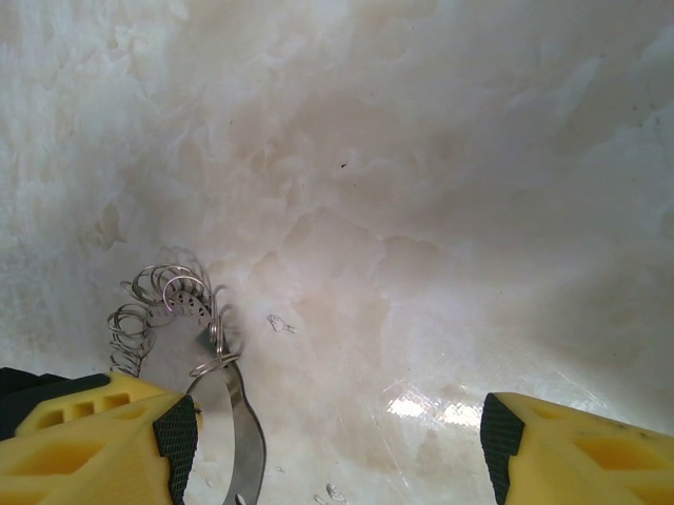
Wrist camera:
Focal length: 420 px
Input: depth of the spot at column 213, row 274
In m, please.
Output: 0.199 metres
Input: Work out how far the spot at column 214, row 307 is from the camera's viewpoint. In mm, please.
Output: 203 millimetres
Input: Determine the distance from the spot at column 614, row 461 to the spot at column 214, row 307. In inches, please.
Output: 6.7 inches
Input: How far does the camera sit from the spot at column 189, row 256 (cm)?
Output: 21.0 centimetres
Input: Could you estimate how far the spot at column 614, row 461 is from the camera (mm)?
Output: 71 millimetres
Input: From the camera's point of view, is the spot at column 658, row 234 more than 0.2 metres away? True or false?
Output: false
